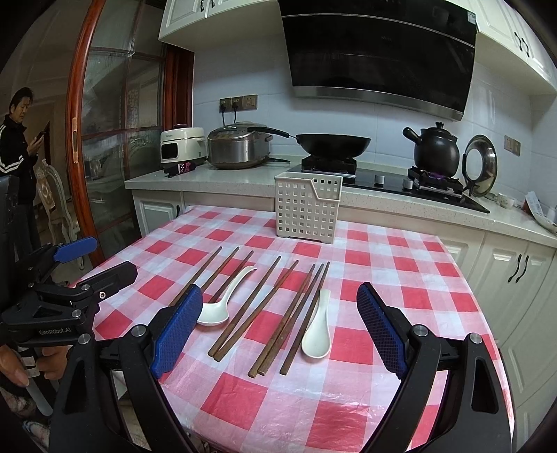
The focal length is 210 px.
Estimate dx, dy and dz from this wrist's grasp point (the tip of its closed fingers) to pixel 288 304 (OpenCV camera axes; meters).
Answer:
(0.012, 0.077, 0.187)

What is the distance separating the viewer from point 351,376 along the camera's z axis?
19.8cm

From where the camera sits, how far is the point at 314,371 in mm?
210

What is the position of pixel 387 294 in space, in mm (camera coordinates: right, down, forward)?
(185, 110, 327)

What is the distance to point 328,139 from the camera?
70.7 cm

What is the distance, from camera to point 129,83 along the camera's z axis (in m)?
0.799

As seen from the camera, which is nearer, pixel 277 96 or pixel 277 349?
pixel 277 349

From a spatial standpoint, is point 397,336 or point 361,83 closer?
point 397,336

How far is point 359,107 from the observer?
94.4 centimetres

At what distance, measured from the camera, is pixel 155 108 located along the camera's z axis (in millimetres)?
1065

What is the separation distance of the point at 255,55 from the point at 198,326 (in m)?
1.368

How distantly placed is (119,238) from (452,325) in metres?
1.483

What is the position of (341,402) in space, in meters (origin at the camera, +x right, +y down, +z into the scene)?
(0.066, 0.183, 0.168)

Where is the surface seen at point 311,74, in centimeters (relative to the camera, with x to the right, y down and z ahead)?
(14.8, -74.1, 82.1)

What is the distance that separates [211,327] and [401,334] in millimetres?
261

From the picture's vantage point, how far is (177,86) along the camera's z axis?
1112mm

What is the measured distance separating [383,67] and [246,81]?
78.1 cm

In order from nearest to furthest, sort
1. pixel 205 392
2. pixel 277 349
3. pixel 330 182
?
pixel 205 392
pixel 277 349
pixel 330 182

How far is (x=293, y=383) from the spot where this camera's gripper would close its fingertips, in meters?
0.150

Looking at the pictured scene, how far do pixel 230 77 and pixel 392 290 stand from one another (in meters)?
1.378

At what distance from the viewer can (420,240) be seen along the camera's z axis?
1.685 feet

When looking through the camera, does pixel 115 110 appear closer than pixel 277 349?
No

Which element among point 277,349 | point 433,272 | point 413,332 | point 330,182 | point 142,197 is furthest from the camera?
point 142,197

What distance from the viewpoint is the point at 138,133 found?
1.005 m

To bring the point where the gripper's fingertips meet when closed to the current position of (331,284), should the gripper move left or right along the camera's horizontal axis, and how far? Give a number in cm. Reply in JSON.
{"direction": "right", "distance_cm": 8.9}

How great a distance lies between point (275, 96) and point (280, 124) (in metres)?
0.174

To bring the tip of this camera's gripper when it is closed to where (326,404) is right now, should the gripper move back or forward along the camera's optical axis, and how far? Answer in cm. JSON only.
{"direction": "forward", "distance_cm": 3.9}
